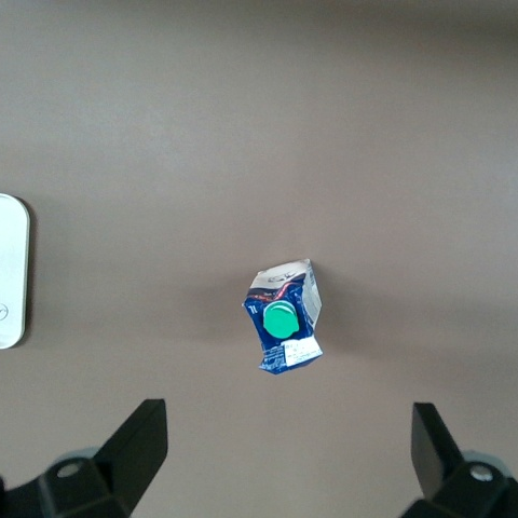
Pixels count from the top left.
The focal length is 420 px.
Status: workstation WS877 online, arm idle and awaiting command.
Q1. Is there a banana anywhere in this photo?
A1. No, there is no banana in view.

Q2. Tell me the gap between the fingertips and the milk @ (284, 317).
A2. The gap is 225 mm.

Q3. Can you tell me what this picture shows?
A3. A small blue and white carton with a green cap lies on a plain greyish-beige surface between two black gripper fingers, with part of a white rounded object at the left edge.

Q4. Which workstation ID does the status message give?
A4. WS877

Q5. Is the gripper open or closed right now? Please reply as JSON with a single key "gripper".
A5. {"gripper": "open"}

